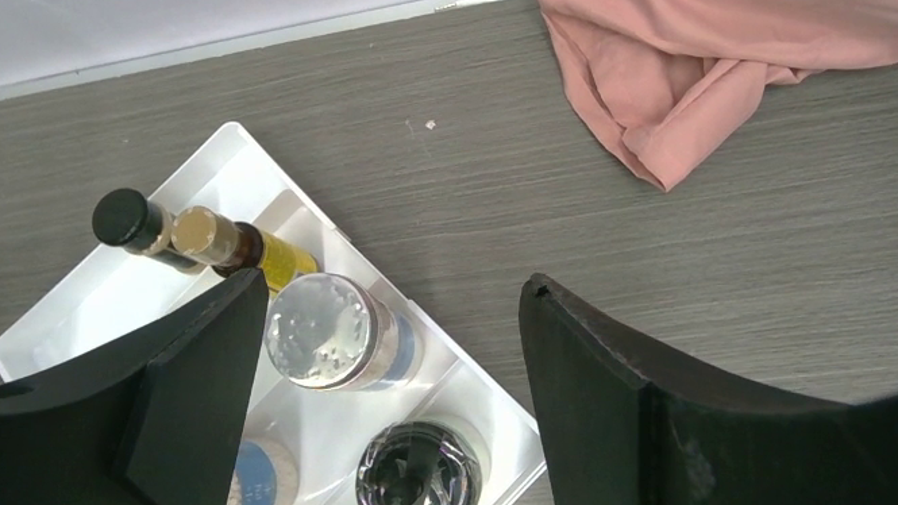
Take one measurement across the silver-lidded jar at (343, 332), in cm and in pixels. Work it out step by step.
Physical size ≈ 5.4 cm
Edge pixels: (343, 277), (343, 388)
Size in pixels = 388 - 277 = 111 px
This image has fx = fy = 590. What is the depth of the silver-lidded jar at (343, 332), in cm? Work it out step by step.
Distance = focal length × physical size / size in pixels = 590 × 5.4 / 111 = 28.7 cm
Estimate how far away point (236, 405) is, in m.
0.127
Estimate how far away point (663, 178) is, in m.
0.389
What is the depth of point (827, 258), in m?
0.388
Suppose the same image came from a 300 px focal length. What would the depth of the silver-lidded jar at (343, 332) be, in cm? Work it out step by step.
Distance = focal length × physical size / size in pixels = 300 × 5.4 / 111 = 14.6 cm
